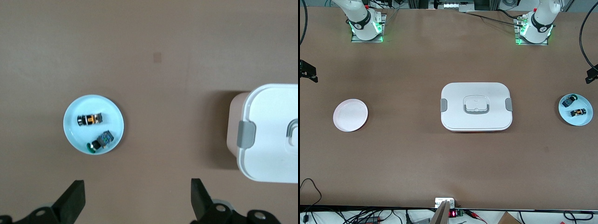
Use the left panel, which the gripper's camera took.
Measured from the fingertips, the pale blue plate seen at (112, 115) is 41.4 cm away.
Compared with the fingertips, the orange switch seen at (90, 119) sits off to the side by 16.8 cm to the left.
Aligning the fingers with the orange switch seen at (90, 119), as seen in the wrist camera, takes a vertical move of 1.3 cm up.
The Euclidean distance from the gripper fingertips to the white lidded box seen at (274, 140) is 39.4 cm.
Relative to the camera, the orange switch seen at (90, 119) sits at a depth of 53.0 cm.
